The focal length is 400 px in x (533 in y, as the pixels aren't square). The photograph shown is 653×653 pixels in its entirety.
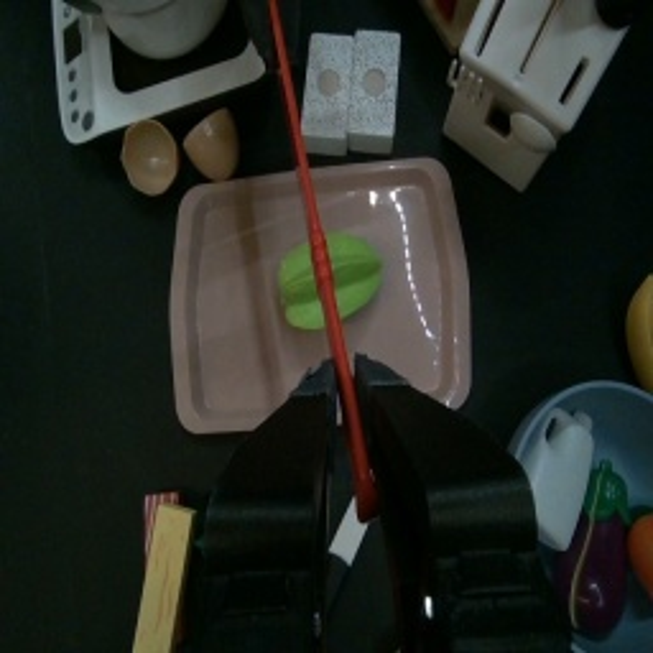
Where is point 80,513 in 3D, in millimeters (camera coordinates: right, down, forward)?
(-186, 106, 301)

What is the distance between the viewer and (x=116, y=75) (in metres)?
0.341

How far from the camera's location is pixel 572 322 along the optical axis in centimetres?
30.1

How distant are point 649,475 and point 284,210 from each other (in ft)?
0.979

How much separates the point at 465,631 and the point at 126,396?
312 mm

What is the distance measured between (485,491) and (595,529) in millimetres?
235

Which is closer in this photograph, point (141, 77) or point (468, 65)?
point (468, 65)

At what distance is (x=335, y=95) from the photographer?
332 millimetres

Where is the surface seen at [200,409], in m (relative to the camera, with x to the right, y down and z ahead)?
(-0.095, 0.046, 0.304)

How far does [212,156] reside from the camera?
0.325m

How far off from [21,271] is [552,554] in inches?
17.77

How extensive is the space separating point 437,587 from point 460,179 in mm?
306

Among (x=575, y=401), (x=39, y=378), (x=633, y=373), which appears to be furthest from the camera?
(x=39, y=378)

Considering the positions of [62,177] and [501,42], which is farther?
[62,177]

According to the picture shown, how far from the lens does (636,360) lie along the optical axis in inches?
10.92

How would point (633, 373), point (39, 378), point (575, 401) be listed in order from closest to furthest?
point (575, 401)
point (633, 373)
point (39, 378)

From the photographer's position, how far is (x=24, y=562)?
0.972ft

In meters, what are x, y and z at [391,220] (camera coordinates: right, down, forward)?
(0.054, -0.066, 0.329)

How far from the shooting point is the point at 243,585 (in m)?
0.070

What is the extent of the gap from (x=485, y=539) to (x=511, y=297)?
268 millimetres

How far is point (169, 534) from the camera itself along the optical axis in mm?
274

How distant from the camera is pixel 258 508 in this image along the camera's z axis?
7.1 cm

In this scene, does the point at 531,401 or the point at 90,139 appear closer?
the point at 531,401
